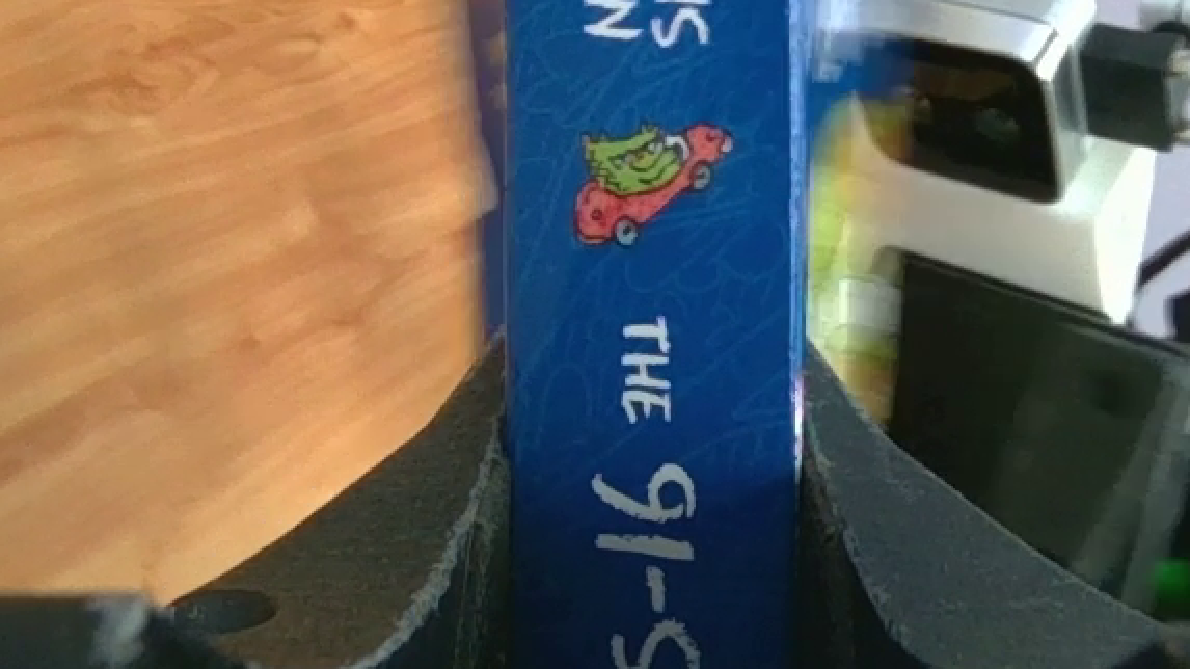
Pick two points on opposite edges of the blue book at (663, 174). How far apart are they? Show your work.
Real span ≈ 2.3 cm
Edges: (503, 174), (806, 174)
Span in pixels = 806 − 503 = 303 px
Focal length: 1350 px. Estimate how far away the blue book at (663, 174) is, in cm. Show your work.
Distance = focal length × real span ÷ span in pixels = 1350 × 2.3 ÷ 303 = 10.2 cm
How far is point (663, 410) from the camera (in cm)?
10.4
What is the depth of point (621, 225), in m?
0.104
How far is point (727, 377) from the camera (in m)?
0.103
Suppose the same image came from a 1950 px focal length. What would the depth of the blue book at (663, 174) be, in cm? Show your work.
Distance = focal length × real span ÷ span in pixels = 1950 × 2.3 ÷ 303 = 14.8 cm
